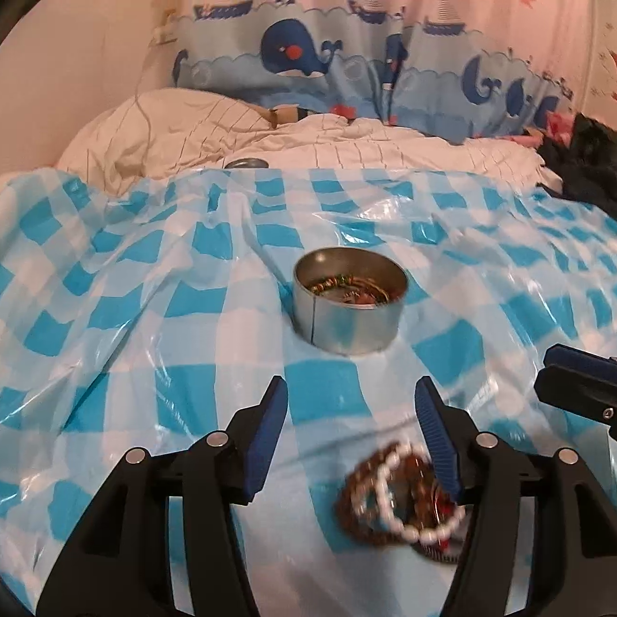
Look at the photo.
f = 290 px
From the lens, the round metal tin is about 213 mm away.
A straight line from the striped white duvet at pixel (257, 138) to the round metal tin at pixel (350, 306) would be 722 mm long.
The real width of the round metal tin is roughly 89 mm.
Measured from the camera, the closer of the blue-and-white checked plastic sheet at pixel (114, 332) and the whale-print curtain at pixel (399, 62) is the blue-and-white checked plastic sheet.
